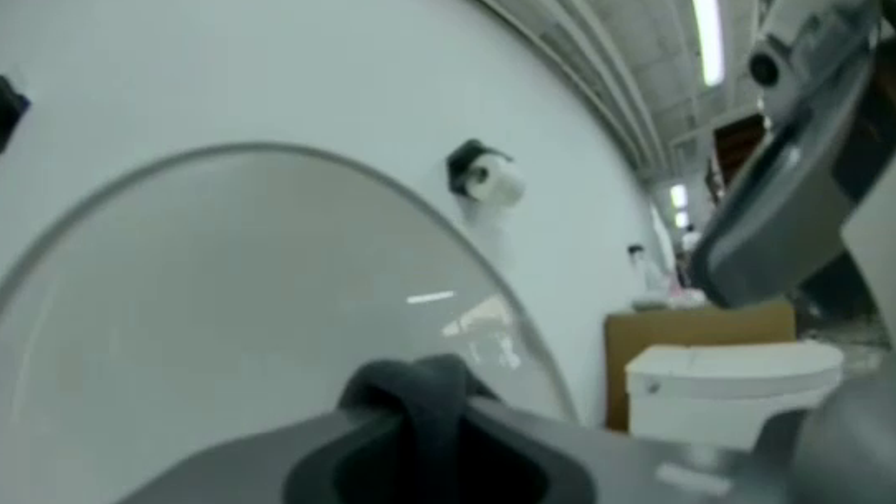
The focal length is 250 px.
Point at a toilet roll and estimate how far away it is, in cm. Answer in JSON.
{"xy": [495, 179], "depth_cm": 48.6}
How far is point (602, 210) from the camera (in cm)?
128.1
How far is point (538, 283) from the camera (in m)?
0.702
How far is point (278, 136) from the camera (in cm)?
35.6
